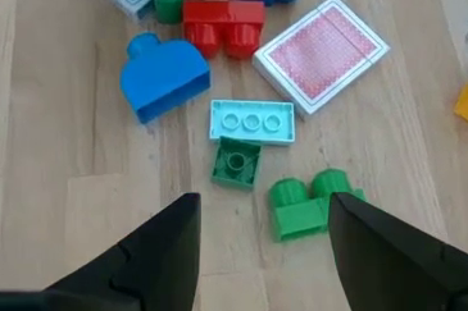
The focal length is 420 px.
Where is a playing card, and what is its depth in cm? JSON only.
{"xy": [328, 47], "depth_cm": 33.0}
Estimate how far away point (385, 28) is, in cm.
35.7
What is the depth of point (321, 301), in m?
0.29
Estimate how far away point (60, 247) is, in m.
0.29
